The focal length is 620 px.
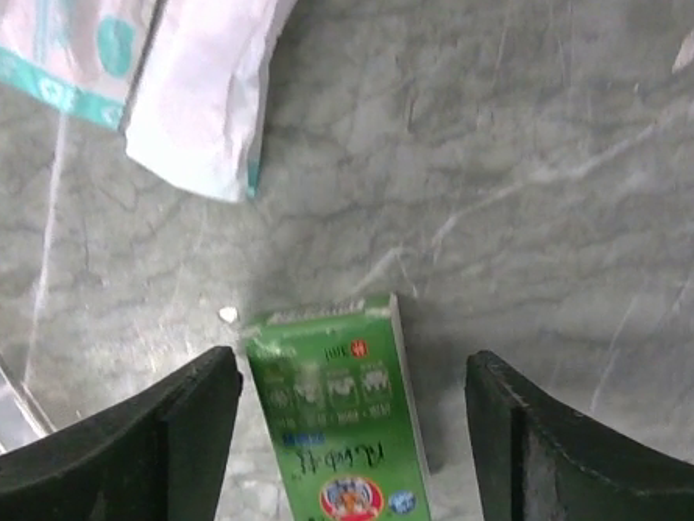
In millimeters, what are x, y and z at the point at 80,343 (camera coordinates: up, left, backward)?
(-22, 71, -165)

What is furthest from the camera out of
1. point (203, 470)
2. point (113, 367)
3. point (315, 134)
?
point (113, 367)

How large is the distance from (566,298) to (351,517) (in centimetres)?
7.3

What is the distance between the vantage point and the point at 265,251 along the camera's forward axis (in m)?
0.149

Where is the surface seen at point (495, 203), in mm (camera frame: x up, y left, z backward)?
(13, -33, -137)

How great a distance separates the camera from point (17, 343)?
168 millimetres

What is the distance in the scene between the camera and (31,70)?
0.136 metres

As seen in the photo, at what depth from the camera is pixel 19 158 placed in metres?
0.151

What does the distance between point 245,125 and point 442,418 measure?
8.7 centimetres

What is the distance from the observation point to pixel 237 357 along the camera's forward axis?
158 mm

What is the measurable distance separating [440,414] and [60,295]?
10.3 cm

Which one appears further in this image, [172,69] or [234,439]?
[234,439]

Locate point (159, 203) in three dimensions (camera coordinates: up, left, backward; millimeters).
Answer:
(13, 44, -149)

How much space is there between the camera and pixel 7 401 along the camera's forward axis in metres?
0.175

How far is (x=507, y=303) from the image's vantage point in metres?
0.144

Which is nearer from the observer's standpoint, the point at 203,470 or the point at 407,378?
the point at 203,470

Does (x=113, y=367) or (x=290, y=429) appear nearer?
(x=290, y=429)

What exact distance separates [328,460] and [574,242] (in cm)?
7.5

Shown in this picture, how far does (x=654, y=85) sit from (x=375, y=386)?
0.282 ft

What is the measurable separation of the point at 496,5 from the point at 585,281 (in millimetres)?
63

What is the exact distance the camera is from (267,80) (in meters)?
0.126

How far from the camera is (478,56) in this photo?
5.05 inches

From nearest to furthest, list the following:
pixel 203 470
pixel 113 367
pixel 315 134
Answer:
pixel 203 470
pixel 315 134
pixel 113 367
